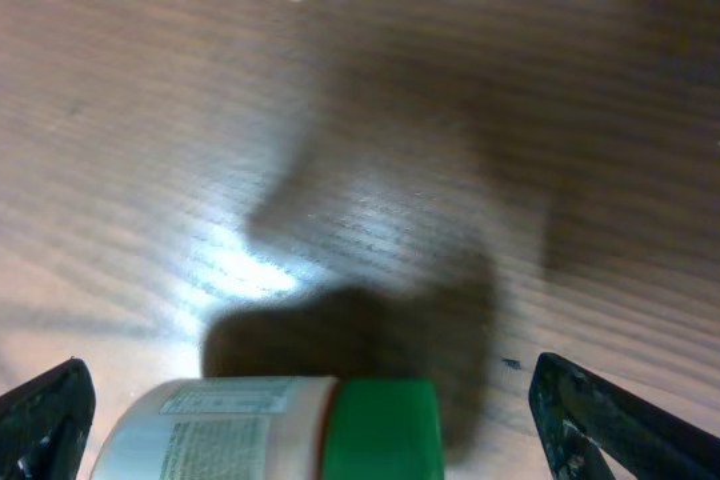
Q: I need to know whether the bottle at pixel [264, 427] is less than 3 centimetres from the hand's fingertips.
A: yes
